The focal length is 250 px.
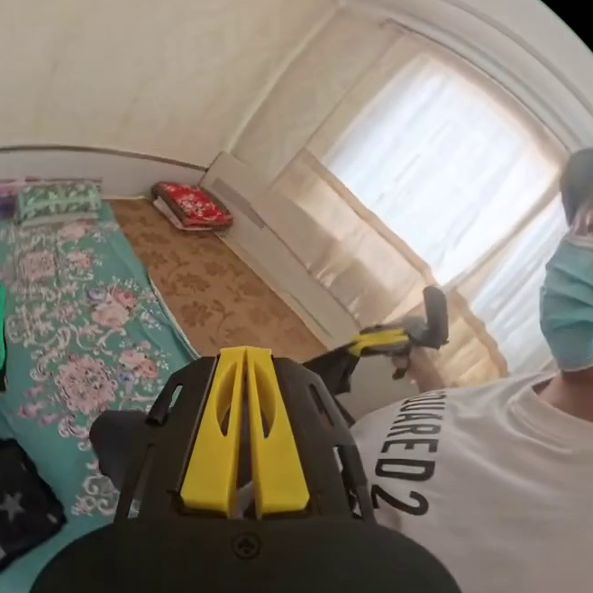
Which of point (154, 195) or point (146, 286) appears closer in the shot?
point (146, 286)

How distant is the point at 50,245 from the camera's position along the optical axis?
78.8cm

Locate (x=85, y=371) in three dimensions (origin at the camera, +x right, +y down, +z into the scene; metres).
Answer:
(-0.634, 0.199, 0.563)

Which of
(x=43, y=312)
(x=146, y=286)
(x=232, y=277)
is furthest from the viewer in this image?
(x=232, y=277)

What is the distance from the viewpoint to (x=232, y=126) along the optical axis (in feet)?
5.743

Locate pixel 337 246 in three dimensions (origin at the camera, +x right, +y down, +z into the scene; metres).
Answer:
(0.270, -0.329, 1.667)

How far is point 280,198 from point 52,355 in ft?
5.292

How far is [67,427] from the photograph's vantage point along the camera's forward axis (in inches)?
16.53

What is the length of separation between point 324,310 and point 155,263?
1.081m

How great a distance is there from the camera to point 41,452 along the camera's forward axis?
1.067 ft

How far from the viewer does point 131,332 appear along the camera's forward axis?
770 millimetres

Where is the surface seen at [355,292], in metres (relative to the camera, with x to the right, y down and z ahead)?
(0.384, -0.034, 1.655)

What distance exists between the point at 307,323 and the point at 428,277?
843 millimetres

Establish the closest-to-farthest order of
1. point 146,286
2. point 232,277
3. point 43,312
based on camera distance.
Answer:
point 43,312 → point 146,286 → point 232,277

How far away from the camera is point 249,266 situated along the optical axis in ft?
5.739

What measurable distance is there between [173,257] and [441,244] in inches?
62.09

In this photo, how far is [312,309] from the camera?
172.7 cm

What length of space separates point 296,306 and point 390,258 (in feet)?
2.267

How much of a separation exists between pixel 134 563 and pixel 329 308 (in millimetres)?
1692

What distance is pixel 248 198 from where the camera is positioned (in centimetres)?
181.5

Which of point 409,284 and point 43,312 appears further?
point 409,284

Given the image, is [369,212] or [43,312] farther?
[369,212]

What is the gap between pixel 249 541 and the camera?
0.121 ft
